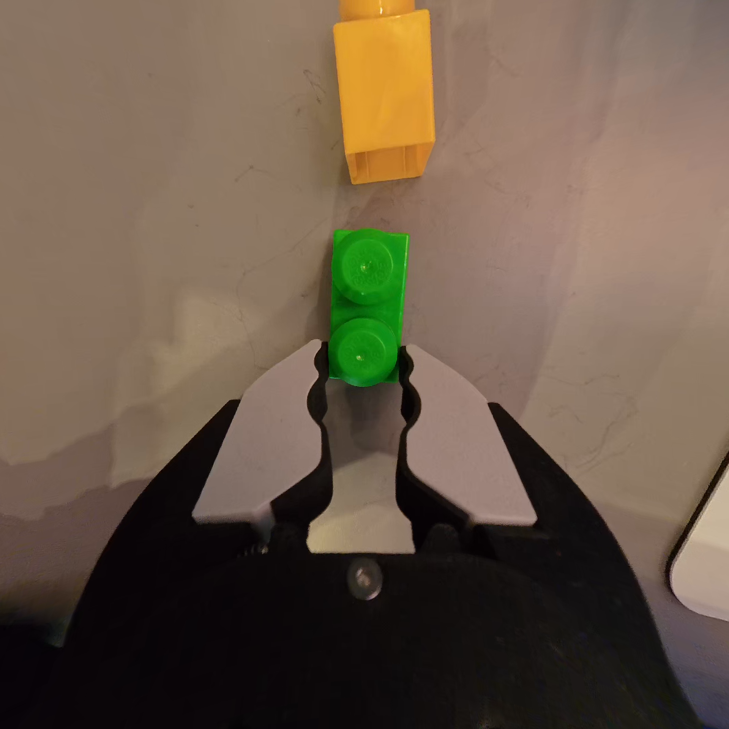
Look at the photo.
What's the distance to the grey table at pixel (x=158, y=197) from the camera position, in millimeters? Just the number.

143

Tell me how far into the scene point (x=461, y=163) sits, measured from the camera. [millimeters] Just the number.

134

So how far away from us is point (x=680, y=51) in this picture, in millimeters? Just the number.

121

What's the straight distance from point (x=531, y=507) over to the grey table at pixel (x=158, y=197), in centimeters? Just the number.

18.8

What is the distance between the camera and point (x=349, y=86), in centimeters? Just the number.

10.3

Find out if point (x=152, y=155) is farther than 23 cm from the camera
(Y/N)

N

